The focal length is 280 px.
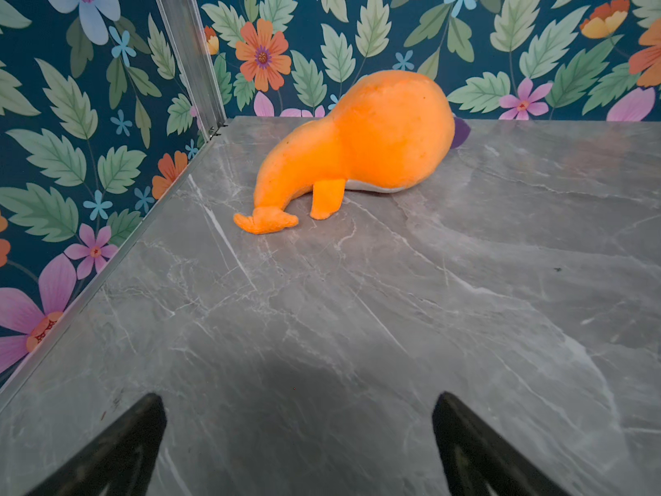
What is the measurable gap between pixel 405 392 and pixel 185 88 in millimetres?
464

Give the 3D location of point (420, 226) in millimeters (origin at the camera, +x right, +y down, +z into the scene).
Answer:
(83, -19, 273)

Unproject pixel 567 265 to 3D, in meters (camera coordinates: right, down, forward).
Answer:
(0.186, 0.013, 0.242)

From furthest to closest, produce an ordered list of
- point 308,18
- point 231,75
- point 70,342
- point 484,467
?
point 231,75, point 308,18, point 70,342, point 484,467

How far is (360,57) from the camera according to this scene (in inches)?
15.50

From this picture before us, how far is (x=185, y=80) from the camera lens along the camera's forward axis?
0.399 metres

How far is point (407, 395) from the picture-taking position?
0.179 m

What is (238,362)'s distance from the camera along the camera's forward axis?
19.2 centimetres

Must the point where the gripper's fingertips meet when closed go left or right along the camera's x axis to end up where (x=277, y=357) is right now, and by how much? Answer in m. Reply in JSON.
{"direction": "left", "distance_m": 0.029}

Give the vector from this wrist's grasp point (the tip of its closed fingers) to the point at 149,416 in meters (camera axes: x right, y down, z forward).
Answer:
(-0.044, -0.005, -0.018)

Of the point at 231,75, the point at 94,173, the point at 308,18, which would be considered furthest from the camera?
the point at 231,75

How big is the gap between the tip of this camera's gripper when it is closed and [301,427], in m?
0.089

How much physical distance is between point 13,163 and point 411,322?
13.92 inches

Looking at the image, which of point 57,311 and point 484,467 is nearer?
point 484,467

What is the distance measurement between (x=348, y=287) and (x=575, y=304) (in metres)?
0.161

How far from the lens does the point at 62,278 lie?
26.0 cm

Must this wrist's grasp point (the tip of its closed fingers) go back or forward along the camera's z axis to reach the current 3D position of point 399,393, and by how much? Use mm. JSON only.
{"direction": "forward", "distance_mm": 86}

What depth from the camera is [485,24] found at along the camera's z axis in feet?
1.156

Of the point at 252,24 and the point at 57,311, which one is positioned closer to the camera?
the point at 57,311

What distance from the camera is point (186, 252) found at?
261mm

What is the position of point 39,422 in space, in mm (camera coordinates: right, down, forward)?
(-193, 109, 165)

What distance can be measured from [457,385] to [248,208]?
242 mm

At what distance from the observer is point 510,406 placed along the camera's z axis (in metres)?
0.176

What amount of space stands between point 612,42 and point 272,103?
425 mm

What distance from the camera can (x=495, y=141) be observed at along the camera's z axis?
1.210 feet

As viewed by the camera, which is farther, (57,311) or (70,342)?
(57,311)

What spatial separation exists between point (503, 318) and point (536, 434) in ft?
0.223
